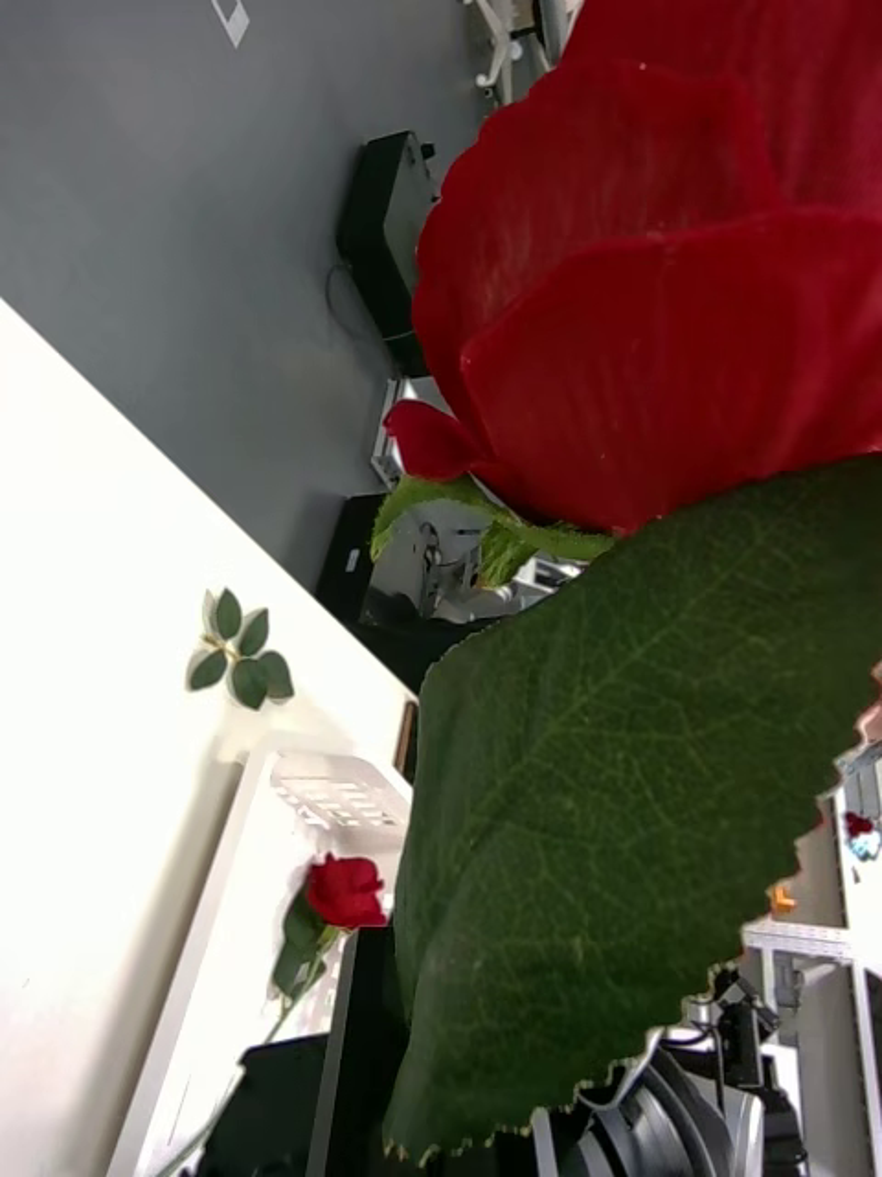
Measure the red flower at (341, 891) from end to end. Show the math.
True span ≈ 7.2 cm
Opposite edges: (307, 891), (379, 891)
Span in pixels = 379 − 307 = 72 px
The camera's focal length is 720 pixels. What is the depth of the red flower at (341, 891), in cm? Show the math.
Distance = focal length × true span / span in pixels = 720 × 7.2 / 72 = 72.0 cm
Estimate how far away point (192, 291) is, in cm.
174.1
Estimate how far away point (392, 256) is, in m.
2.418
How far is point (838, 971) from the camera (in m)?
4.632
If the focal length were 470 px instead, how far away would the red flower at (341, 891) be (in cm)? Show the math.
Distance = focal length × true span / span in pixels = 470 × 7.2 / 72 = 47.0 cm
